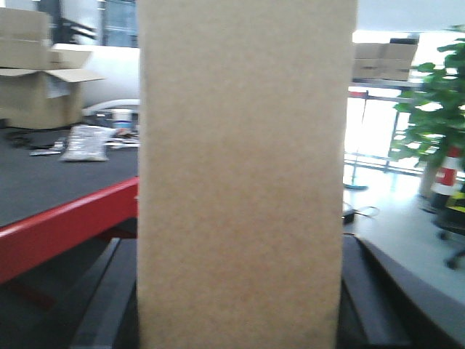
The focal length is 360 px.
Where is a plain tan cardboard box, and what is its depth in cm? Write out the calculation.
Pixel: (244, 83)
Endpoints: (140, 174), (341, 174)
Span in the image = 341 - 140 = 201 px
Real span ≈ 4.6 cm
Distance = focal length × real span / span in the image = 360 × 4.6 / 201 = 8.2 cm
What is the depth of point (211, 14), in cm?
7.8
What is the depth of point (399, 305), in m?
0.076
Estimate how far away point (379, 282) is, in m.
0.086
